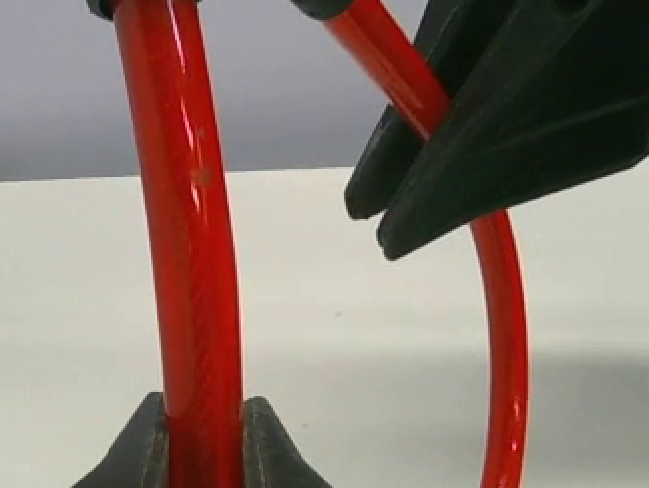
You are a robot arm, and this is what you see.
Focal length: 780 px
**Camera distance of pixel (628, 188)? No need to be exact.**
60 cm, roughly.

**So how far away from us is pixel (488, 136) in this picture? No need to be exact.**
Its depth is about 21 cm.

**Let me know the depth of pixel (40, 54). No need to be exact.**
Close to 69 cm.

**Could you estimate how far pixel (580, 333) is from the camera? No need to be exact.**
Close to 50 cm.

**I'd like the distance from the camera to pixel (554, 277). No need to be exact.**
Looks like 54 cm.

